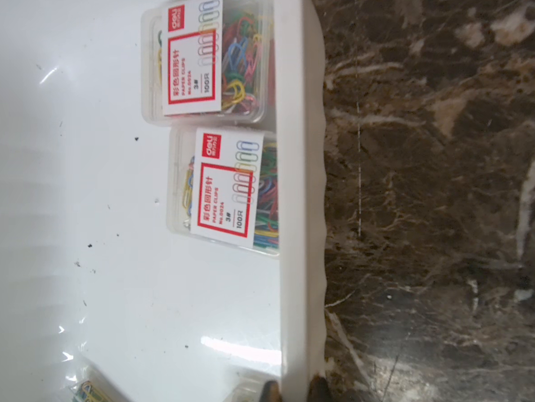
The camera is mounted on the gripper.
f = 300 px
- Swiping the label at (193, 17) away from the gripper: right or left, from the camera's view? Answer in JSON.
- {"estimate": "left"}
- If you push the label at (193, 17) sideways from its right side, as seen from the camera, does it move toward the gripper or away from the gripper? Answer in JSON.
- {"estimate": "away from the gripper"}
